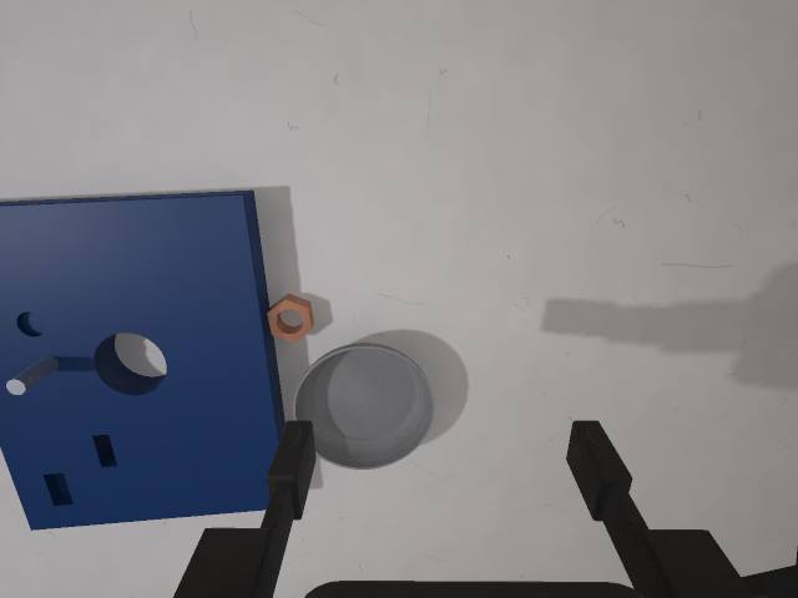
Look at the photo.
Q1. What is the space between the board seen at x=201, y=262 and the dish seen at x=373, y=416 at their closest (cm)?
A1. Approximately 0.9 cm.

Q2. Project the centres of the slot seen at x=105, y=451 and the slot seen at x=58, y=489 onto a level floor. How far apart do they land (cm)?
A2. Approximately 3.4 cm.

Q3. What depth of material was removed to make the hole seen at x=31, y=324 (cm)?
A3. Approximately 0.4 cm.

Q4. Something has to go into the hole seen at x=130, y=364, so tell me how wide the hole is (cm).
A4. Approximately 3.1 cm.

